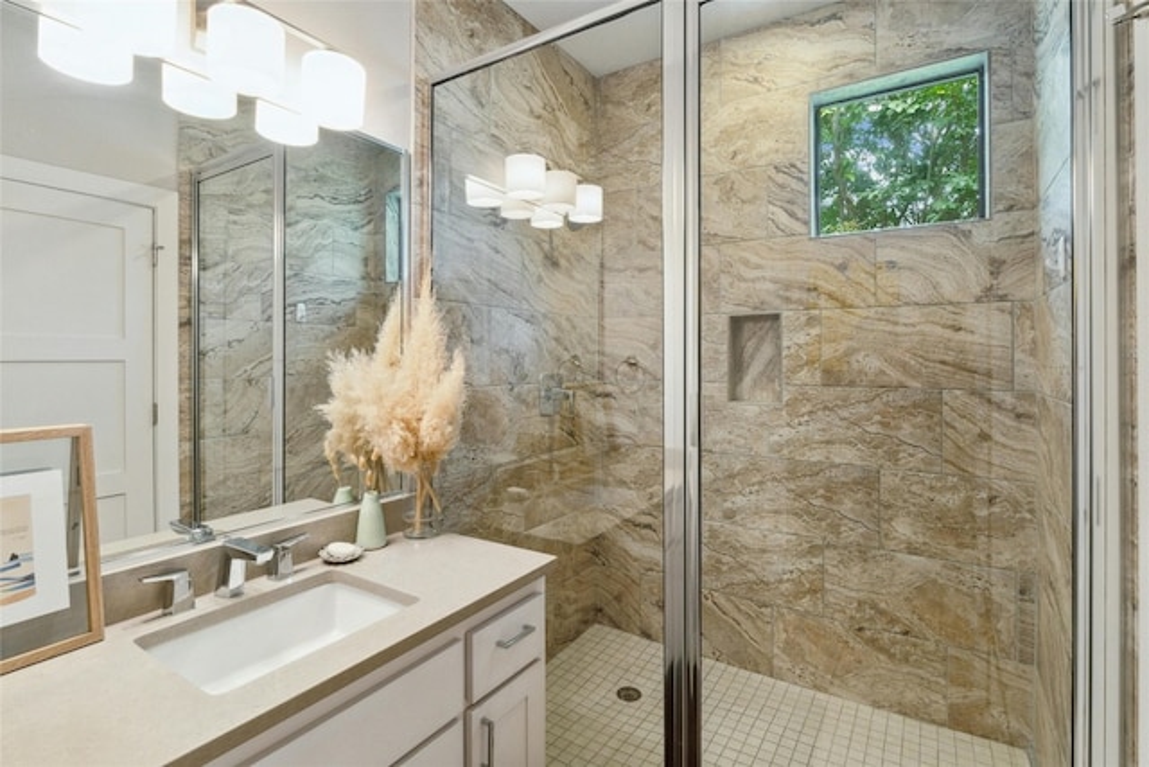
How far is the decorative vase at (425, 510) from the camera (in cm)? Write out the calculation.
Opposite edges: (426, 474), (422, 539)
Physical size: about 19.6 cm
Size in pixels = sqrt((426 - 422)^2 + (539 - 474)^2) = 65 px
Focal length: about 530 px
Depth = focal length * physical size / size in pixels = 530 * 19.6 / 65 = 159.8 cm
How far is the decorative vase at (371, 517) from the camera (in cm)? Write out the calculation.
Opposite edges: (366, 490), (373, 550)
Physical size: about 16.9 cm
Size in pixels = sqrt((373 - 366)^2 + (550 - 490)^2) = 60 px
Depth = focal length * physical size / size in pixels = 530 * 16.9 / 60 = 149.3 cm
